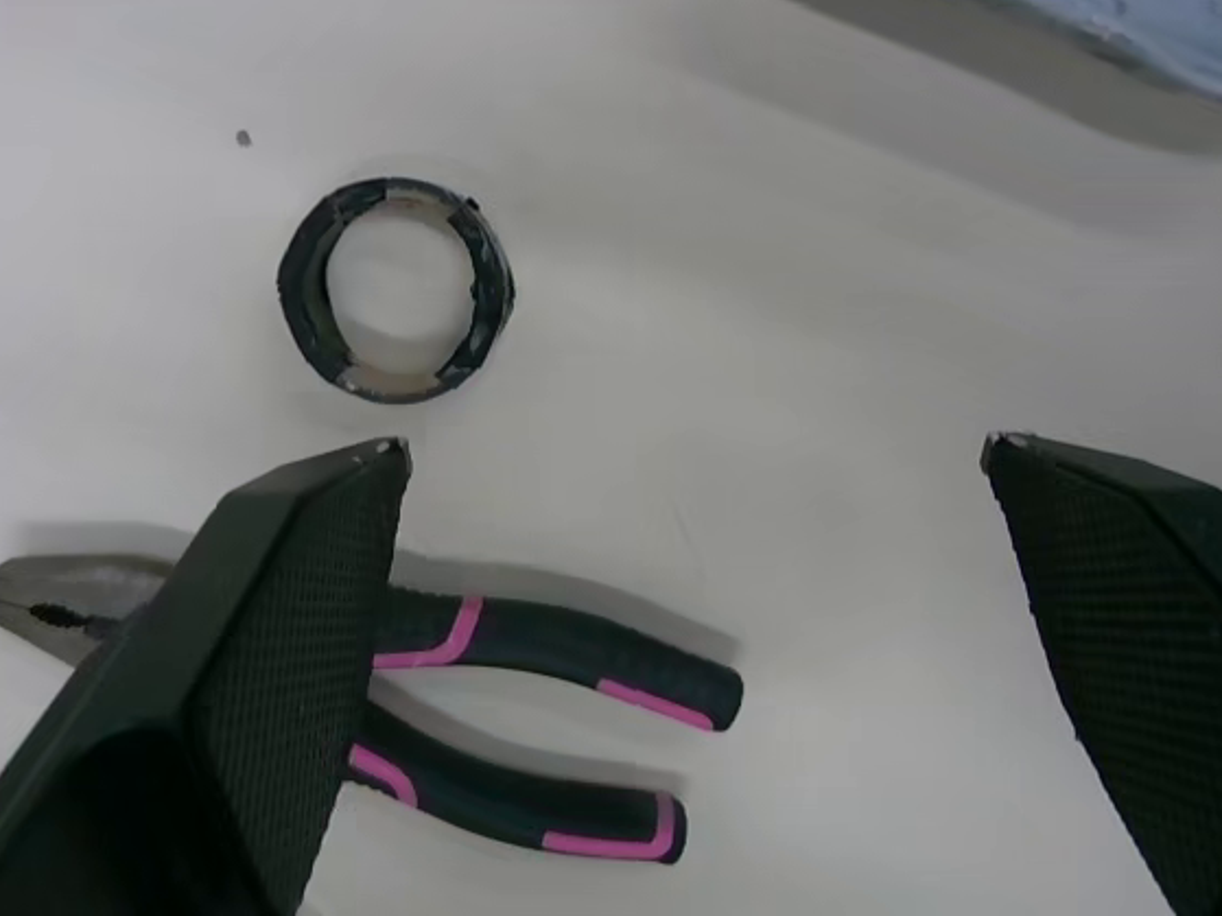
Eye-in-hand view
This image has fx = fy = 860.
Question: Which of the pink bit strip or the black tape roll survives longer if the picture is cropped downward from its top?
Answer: the pink bit strip

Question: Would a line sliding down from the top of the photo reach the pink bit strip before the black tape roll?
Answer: no

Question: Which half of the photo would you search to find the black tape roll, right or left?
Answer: left

